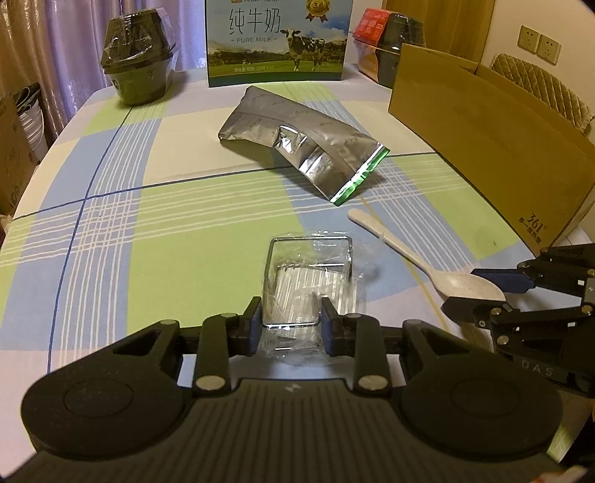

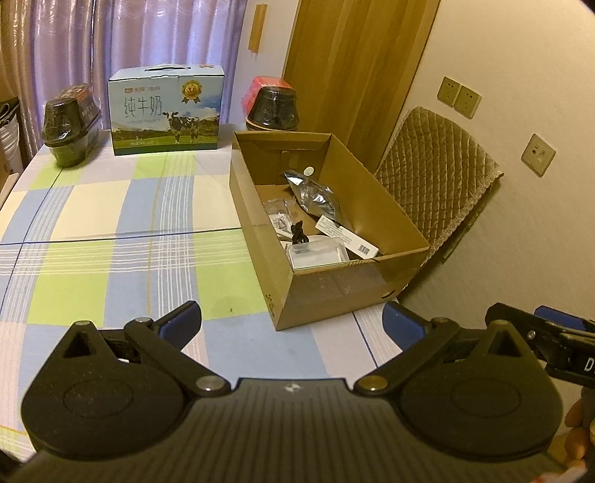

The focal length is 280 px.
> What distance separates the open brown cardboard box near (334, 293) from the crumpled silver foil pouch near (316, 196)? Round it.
roughly 23 centimetres
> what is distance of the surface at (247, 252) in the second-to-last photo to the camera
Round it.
roughly 21 centimetres
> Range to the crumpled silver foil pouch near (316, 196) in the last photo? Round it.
roughly 51 centimetres
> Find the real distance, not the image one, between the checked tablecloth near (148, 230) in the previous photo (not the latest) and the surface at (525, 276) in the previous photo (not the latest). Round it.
roughly 31 centimetres
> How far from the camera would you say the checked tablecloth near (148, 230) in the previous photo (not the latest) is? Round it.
roughly 22 centimetres
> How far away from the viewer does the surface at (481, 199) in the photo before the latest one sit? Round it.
roughly 28 centimetres
